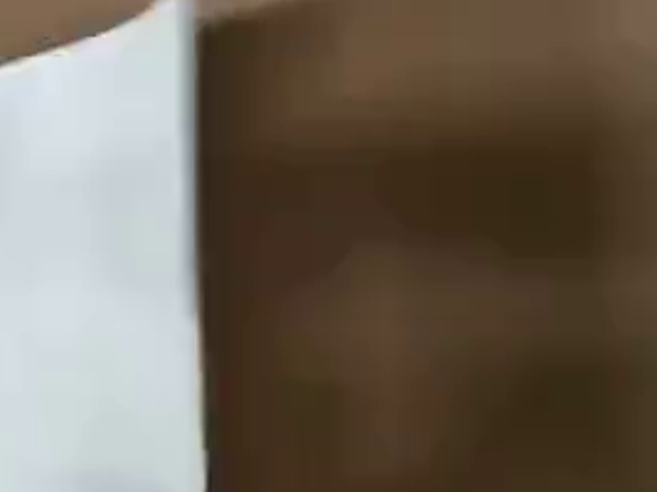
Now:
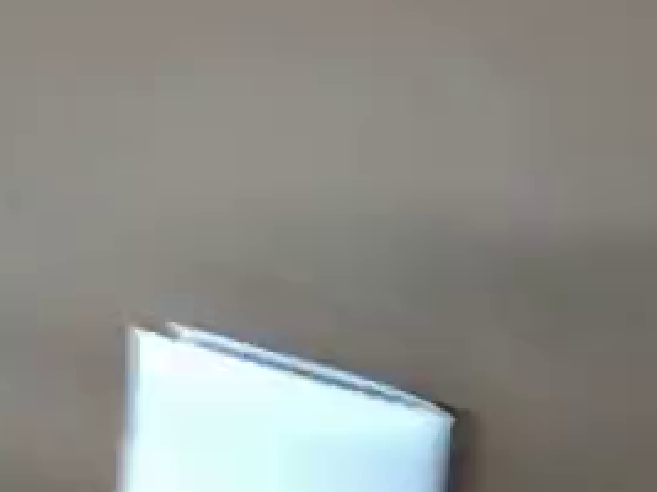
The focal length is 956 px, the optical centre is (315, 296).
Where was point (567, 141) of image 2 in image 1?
out of view
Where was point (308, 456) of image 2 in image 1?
out of view
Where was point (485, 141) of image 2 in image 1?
out of view
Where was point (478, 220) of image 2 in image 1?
out of view
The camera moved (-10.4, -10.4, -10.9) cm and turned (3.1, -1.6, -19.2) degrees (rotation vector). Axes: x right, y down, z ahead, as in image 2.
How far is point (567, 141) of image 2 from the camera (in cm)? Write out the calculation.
Match in image 1: out of view, so can't triangulate
Depth ≈ 33.3 cm
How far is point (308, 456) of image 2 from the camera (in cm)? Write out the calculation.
Match in image 1: out of view, so can't triangulate
Depth ≈ 38.6 cm
